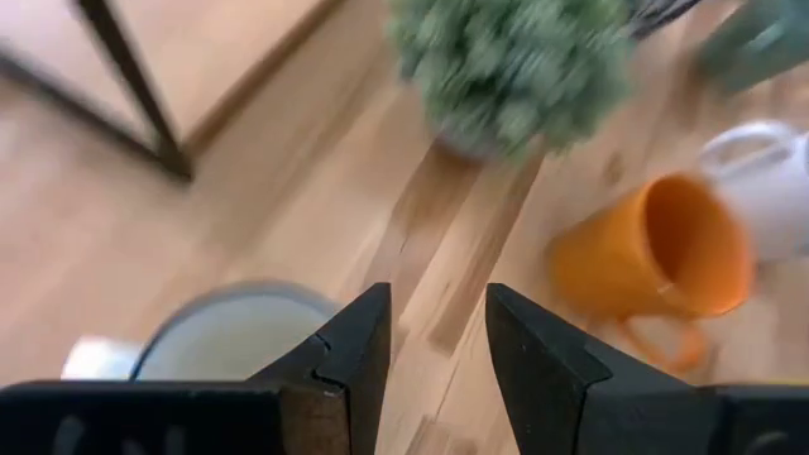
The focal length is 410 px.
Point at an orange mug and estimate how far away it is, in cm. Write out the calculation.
Pixel: (620, 271)
Edges: (612, 320), (707, 187)
Apparent size = √((707 - 612)² + (320 - 187)²) = 163 px
True size ≈ 10.4 cm
Distance = focal length × true size / apparent size = 410 × 10.4 / 163 = 26.2 cm
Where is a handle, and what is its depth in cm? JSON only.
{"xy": [771, 130], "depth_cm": 32.6}
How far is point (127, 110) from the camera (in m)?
0.214
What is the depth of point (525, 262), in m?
0.314
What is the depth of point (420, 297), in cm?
28.0
